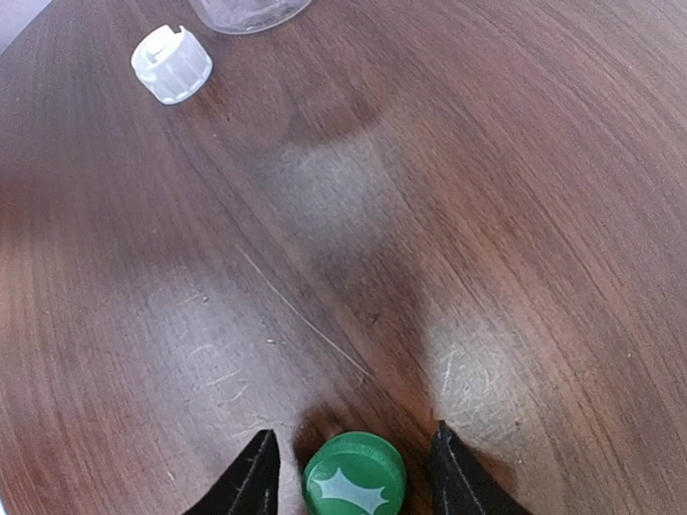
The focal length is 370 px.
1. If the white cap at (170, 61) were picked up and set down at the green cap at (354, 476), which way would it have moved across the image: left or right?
right
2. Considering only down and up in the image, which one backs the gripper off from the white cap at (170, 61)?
down
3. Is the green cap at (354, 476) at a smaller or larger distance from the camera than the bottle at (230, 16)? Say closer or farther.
closer
